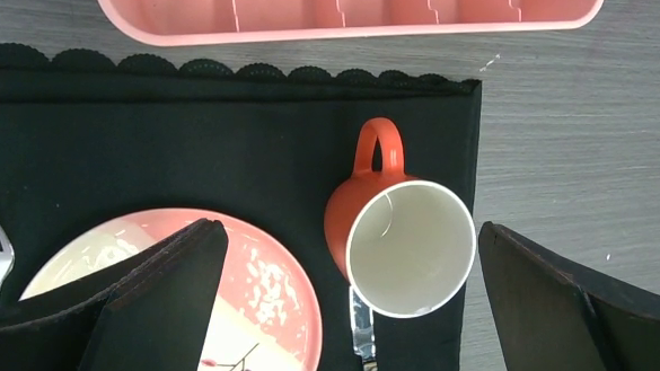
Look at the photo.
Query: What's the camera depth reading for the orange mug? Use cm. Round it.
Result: 34 cm
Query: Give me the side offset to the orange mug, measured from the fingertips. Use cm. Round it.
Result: Right: 3 cm
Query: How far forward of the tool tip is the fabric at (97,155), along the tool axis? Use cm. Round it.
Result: 12 cm
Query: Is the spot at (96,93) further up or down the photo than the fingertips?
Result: Up
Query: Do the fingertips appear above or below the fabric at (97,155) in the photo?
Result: Below
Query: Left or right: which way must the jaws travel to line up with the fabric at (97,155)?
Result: Left
